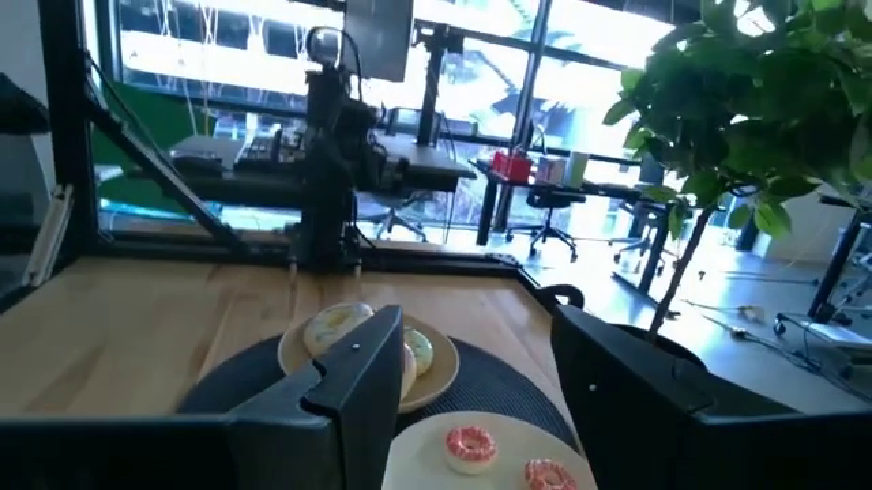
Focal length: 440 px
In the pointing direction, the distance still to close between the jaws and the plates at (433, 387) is 0.293 m.
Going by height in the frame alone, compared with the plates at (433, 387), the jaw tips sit higher.
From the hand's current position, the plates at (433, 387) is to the left.
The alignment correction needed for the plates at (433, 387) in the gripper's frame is 0.020 m left and 0.249 m down.
